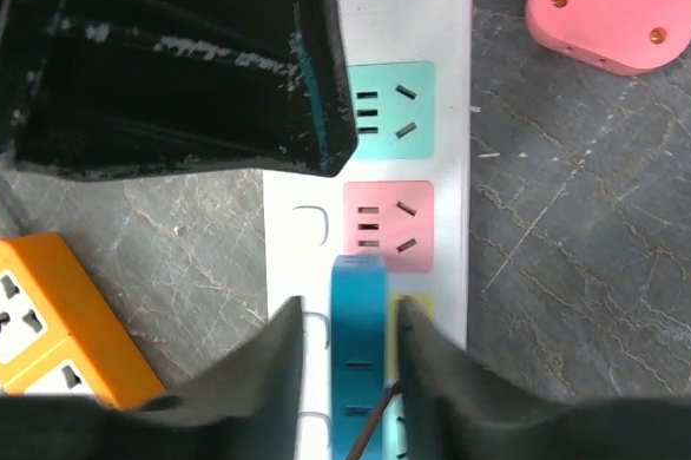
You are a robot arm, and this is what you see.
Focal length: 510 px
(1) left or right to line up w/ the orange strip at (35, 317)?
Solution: left
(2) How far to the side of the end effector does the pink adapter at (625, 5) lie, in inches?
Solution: right 3.8
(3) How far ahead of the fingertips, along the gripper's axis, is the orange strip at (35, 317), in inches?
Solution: 1.6
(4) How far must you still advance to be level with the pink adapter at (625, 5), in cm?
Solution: 9.5
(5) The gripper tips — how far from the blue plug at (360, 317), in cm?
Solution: 0.5
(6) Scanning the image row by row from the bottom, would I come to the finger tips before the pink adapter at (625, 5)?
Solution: yes
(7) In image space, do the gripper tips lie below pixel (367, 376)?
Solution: no
